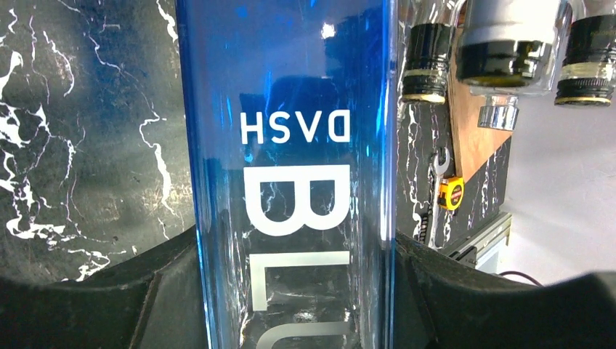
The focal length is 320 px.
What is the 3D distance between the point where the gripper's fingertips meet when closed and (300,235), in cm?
6.0

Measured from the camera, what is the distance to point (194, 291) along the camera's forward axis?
9.5 centimetres

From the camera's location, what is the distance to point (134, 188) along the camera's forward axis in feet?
0.826

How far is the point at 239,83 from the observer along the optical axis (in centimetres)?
8.2

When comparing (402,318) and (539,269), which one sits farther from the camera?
(539,269)

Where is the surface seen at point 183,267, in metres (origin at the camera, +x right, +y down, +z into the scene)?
(-0.033, 0.025, 0.087)

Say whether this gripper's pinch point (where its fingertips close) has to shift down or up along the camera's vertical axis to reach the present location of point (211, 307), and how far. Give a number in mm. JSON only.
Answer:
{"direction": "down", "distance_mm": 21}

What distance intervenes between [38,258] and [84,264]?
29mm

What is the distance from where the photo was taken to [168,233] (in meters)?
0.277

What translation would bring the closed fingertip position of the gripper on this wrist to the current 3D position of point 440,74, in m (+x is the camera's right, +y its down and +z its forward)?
(0.092, -0.085, 0.054)

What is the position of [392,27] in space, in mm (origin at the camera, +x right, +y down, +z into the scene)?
(24, -39, 82)

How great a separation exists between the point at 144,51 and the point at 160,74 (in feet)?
0.062

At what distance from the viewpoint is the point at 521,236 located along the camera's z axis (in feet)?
2.674

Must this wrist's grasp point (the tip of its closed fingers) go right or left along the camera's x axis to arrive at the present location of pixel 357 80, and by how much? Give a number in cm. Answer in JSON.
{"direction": "right", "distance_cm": 1.7}

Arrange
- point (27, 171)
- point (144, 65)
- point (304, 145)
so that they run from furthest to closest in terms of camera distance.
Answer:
point (144, 65) > point (27, 171) > point (304, 145)

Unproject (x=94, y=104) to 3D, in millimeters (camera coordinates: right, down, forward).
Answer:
(-150, -53, 224)

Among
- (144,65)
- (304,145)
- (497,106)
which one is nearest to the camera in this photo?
(304,145)

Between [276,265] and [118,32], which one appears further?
[118,32]

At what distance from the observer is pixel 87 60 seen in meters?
0.217

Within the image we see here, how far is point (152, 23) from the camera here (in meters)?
0.236

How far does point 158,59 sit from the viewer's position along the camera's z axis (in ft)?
0.800

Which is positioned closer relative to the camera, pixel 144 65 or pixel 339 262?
pixel 339 262

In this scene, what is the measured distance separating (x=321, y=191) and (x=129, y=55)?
21.8 centimetres

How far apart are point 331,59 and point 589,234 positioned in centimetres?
89.3

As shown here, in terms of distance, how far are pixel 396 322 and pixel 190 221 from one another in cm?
23.2

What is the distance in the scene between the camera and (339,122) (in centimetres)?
8.4
